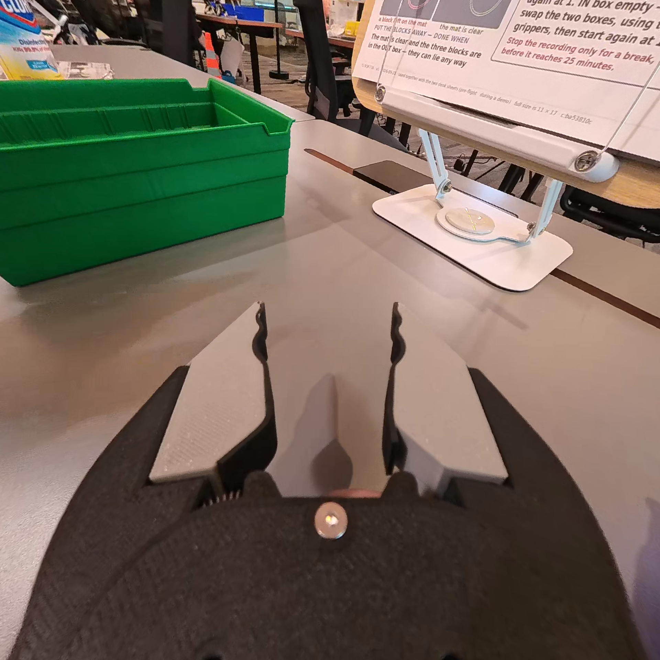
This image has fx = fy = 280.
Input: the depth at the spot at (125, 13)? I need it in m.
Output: 3.857m
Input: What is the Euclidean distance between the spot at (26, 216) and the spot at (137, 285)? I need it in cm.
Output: 8.1cm
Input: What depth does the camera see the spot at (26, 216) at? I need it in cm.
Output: 20.5cm
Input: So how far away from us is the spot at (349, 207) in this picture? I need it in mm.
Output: 383mm
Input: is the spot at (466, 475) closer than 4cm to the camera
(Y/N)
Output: N
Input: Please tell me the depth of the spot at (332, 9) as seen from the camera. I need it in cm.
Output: 242.9cm
